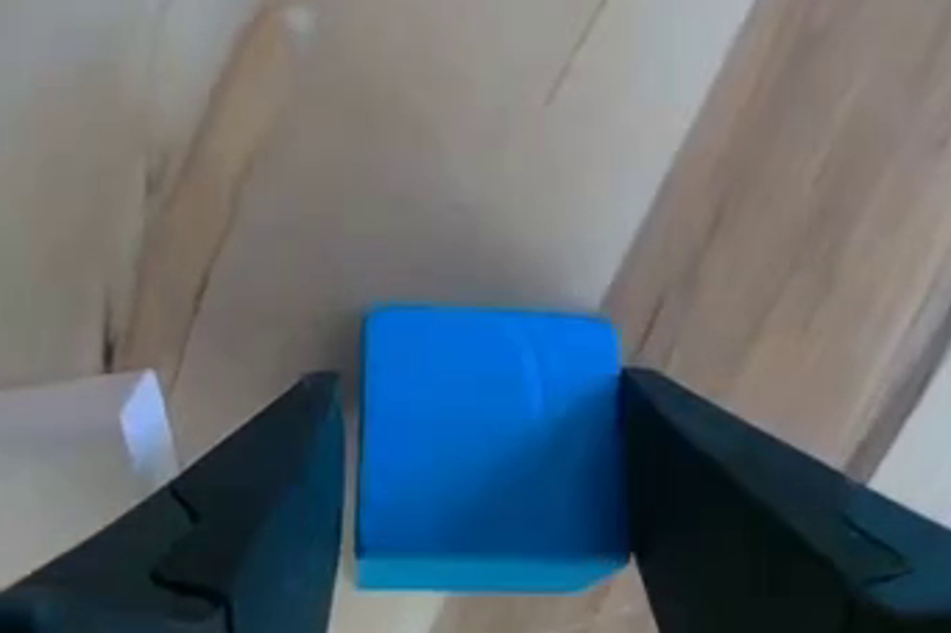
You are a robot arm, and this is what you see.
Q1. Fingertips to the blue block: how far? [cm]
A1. 1.3

